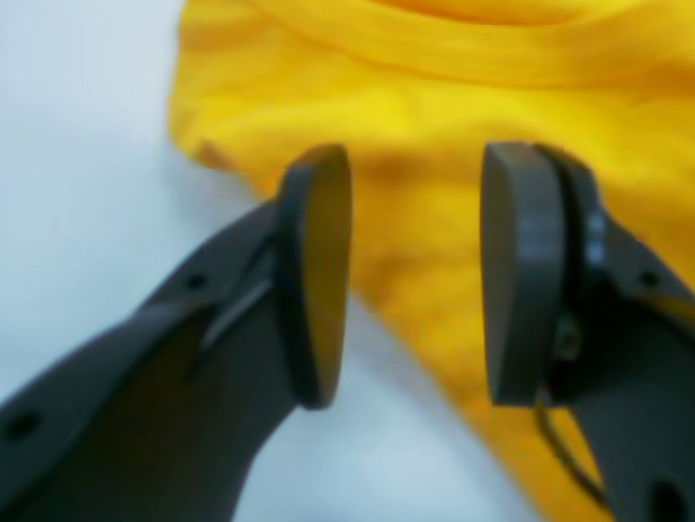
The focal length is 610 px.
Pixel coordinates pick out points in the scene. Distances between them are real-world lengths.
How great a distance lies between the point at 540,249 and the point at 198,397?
4.8 centimetres

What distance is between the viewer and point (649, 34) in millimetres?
164

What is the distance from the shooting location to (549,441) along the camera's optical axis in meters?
0.191

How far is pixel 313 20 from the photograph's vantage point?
0.204 m

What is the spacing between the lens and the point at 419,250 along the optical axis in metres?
0.187

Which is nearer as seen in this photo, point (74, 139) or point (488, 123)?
point (488, 123)

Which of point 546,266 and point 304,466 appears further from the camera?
point 304,466

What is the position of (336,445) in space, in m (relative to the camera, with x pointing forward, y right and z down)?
(0.230, -0.003, 0.067)

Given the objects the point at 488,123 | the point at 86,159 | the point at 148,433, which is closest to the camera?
the point at 148,433

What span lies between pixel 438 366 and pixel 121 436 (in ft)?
0.473

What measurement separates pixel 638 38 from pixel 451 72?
5.8 centimetres

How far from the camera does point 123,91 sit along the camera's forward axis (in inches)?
9.76

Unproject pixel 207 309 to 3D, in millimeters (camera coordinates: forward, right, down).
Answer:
(81, -17, 6)

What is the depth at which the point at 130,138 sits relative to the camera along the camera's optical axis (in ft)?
0.820

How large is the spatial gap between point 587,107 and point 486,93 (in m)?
0.032

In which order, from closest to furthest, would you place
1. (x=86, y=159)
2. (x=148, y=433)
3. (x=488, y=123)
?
(x=148, y=433), (x=488, y=123), (x=86, y=159)

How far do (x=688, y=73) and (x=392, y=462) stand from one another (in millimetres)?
161

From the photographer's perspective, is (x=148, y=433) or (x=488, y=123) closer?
(x=148, y=433)

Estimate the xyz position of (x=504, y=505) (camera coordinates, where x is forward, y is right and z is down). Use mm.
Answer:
(208, 54, 83)

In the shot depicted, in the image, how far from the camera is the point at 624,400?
80 mm

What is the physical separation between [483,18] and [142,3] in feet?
0.436

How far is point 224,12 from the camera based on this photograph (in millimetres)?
218

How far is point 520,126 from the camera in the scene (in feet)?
0.600
